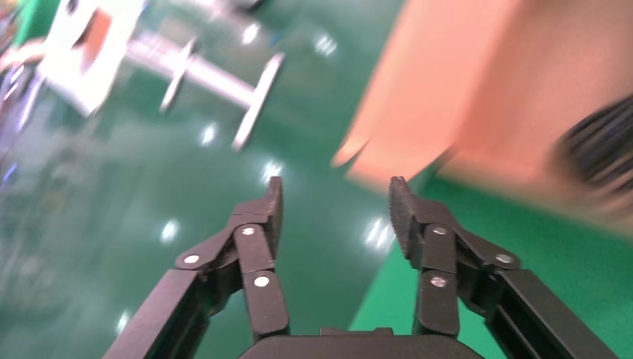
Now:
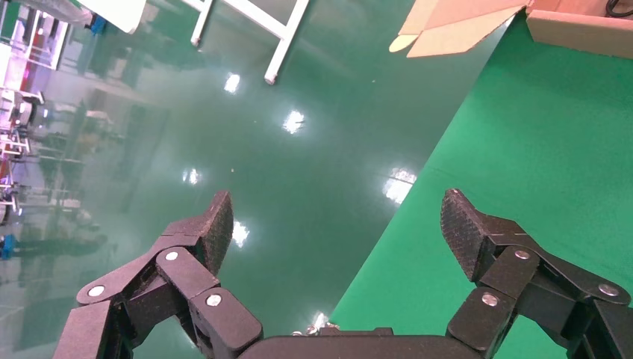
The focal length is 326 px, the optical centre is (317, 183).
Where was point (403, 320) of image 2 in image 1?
out of view
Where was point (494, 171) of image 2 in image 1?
hidden
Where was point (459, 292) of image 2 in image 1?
out of view
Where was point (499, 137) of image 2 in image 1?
hidden
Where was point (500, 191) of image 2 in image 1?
hidden
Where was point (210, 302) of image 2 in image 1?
on the gripper
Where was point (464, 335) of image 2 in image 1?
on the gripper
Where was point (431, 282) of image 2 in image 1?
out of view
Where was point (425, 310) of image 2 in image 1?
out of view
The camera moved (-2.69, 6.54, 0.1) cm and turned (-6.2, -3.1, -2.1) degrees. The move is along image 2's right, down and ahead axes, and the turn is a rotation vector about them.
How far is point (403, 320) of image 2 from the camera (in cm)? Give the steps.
Match in image 1: out of view, so can't triangulate
Depth ≈ 35.4 cm
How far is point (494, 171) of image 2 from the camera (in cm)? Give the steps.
Match in image 1: hidden, so can't triangulate
Depth ≈ 31.2 cm
